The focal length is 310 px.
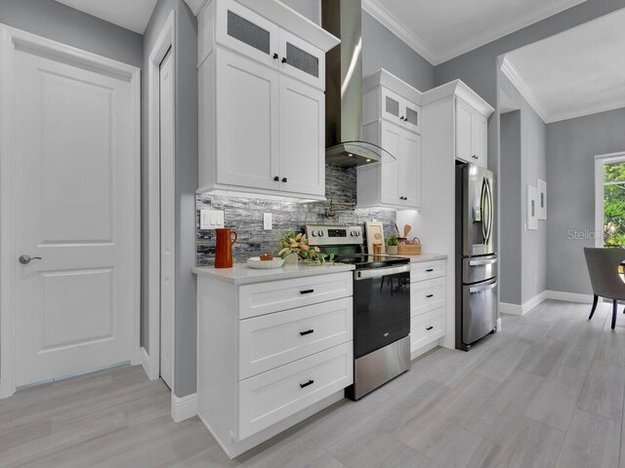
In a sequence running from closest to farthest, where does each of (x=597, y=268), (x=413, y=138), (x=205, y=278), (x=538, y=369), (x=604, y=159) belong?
(x=205, y=278) → (x=538, y=369) → (x=413, y=138) → (x=597, y=268) → (x=604, y=159)

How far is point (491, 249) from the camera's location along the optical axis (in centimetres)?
344

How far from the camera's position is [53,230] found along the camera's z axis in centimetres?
238

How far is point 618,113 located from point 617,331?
353cm

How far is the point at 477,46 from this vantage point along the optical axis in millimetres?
3699

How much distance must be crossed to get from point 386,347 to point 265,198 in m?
1.46

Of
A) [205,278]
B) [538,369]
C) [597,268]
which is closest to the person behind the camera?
[205,278]

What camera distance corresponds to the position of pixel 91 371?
2570mm

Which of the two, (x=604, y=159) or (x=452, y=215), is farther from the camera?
(x=604, y=159)

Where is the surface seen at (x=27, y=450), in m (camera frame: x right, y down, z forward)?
(-1.51, 1.16, 1.65)

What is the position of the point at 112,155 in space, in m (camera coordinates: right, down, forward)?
(-1.69, -0.66, 2.63)

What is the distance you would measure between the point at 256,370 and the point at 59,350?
1.88 metres

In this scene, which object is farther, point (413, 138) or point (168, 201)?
point (413, 138)

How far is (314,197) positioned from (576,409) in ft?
7.41

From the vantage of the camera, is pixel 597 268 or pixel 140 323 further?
pixel 597 268

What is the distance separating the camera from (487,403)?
212cm

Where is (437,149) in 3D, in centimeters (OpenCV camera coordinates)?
(131, -88, 324)

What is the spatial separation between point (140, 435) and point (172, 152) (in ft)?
5.59

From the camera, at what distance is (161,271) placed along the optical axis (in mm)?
2420

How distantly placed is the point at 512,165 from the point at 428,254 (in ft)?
8.15

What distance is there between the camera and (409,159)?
3230mm

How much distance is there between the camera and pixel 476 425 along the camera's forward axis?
1876 mm

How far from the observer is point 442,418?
1.94 meters
